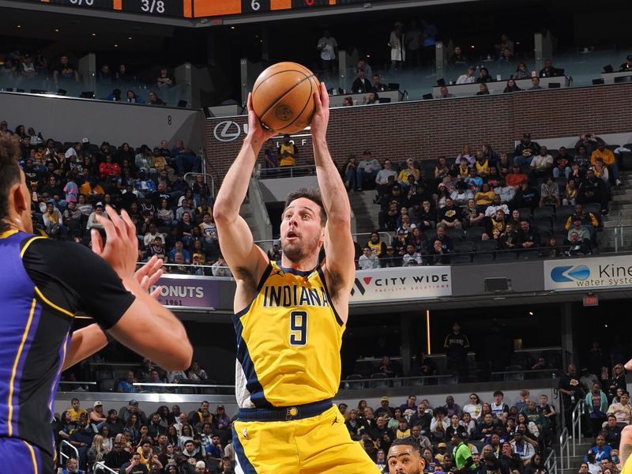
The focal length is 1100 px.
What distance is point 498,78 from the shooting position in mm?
33188

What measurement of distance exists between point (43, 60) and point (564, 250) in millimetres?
17351

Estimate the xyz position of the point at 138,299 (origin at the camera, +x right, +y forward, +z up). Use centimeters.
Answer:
(-58, 359, -20)

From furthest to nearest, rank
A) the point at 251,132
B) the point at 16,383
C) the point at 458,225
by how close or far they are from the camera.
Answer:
the point at 458,225, the point at 251,132, the point at 16,383

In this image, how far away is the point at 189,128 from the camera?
114 ft

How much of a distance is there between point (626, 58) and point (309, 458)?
28.4 metres

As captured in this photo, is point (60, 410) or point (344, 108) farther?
point (344, 108)

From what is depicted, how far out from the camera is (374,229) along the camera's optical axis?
2933 centimetres

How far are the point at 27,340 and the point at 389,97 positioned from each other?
101 feet

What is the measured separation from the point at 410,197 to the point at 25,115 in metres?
12.0

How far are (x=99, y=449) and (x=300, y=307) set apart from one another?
1529cm

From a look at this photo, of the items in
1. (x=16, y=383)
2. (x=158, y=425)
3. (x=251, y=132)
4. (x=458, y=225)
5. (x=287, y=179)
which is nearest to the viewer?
(x=16, y=383)

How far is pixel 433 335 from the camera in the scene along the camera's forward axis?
1247 inches

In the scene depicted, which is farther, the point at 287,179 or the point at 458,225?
the point at 287,179

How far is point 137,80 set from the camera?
34.9 m

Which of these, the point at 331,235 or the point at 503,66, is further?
the point at 503,66

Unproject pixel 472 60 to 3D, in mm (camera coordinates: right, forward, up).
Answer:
(4714, 33344, 5334)

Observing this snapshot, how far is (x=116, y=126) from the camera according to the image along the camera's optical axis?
33781mm

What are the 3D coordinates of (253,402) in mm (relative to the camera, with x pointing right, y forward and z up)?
(-361, 6430, -964)

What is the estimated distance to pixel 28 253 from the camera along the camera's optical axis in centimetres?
356

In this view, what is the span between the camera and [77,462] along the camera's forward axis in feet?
63.6

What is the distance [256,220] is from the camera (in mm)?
30578

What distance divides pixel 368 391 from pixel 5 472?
22924 millimetres
